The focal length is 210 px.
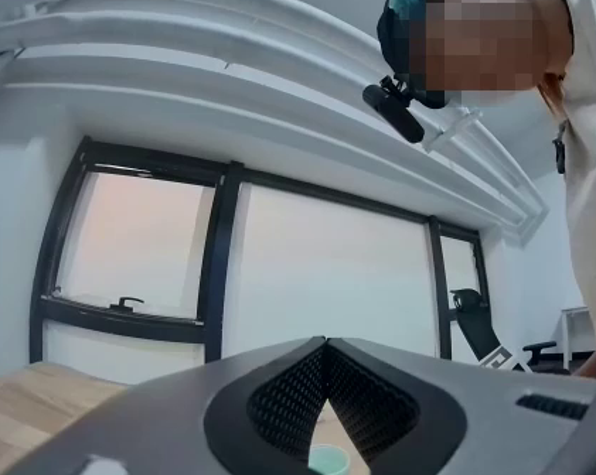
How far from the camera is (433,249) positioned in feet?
5.365

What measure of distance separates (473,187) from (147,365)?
2.642 meters

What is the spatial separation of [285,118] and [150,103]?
68.7 centimetres

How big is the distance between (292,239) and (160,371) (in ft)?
3.176

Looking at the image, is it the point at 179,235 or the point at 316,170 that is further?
the point at 316,170

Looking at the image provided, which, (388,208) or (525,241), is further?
(525,241)

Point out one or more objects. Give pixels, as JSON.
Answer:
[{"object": "cup", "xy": [326, 472]}]

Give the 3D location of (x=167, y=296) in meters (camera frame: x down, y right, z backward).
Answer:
(0.284, -0.638, -0.973)

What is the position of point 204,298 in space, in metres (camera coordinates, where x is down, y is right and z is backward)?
(0.282, -0.434, -0.954)

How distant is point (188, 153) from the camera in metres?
1.114

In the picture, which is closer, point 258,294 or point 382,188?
point 258,294

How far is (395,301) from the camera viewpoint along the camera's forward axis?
4.594ft

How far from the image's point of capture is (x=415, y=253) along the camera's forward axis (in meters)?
1.591

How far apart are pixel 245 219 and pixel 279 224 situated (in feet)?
0.646

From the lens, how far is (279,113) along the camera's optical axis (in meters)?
1.069

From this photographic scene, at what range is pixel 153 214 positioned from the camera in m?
1.037

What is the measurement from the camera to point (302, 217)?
1.332 metres

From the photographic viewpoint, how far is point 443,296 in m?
1.516
